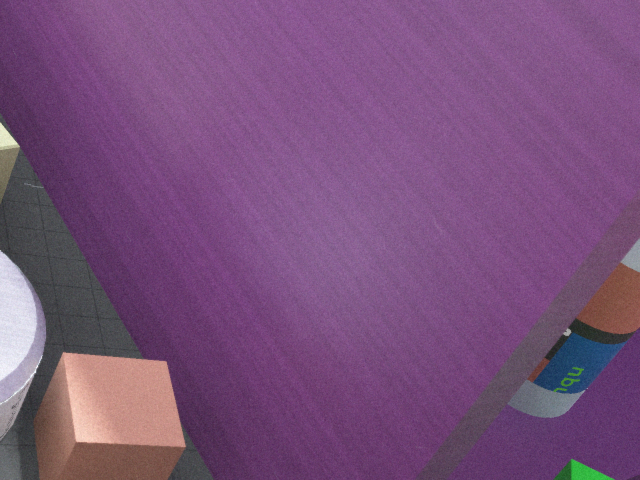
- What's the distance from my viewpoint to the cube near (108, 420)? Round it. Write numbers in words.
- thirty-three centimetres
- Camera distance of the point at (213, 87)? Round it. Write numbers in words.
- thirty-six centimetres
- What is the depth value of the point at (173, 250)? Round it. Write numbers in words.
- thirty-eight centimetres
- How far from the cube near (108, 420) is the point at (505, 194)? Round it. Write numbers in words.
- fourteen centimetres
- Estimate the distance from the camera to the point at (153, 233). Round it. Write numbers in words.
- thirty-nine centimetres
